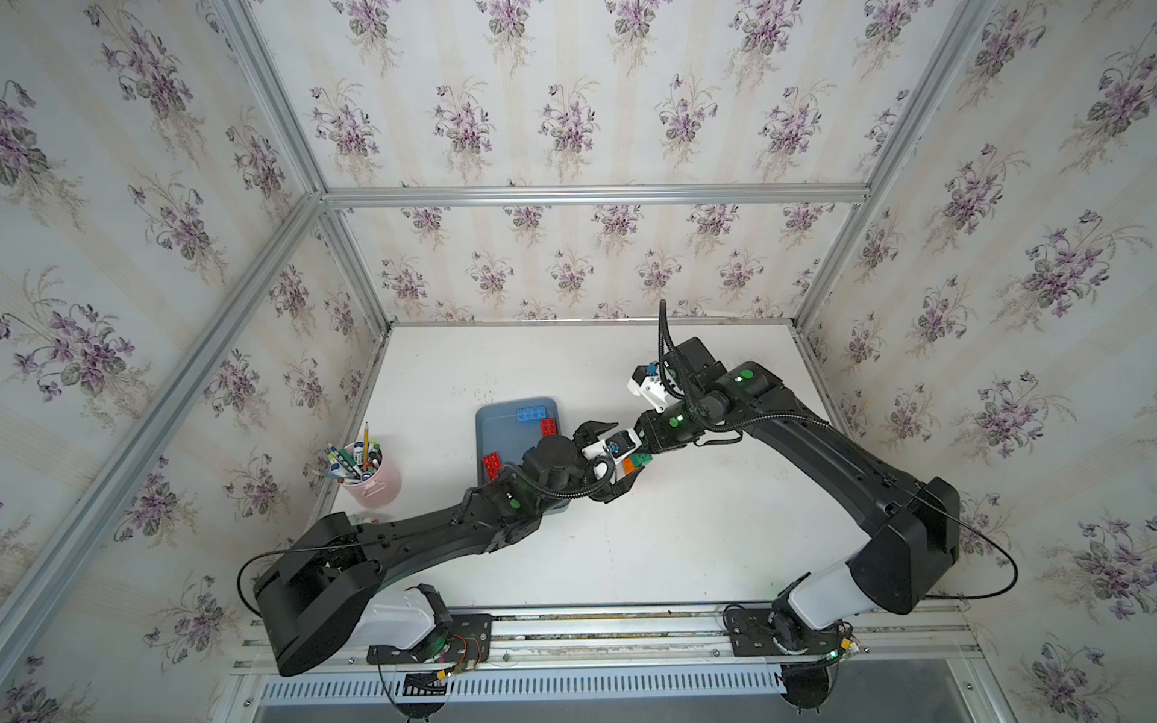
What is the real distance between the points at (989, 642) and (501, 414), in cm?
97.1
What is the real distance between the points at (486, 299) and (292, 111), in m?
0.568
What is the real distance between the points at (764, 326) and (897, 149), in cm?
50.1
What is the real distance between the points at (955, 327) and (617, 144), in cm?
73.5
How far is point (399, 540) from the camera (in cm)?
47.2
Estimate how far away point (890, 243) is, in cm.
95.4
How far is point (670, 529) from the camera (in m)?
0.877
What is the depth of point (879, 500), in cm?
43.9
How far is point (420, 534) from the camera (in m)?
0.494
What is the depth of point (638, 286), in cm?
121.4
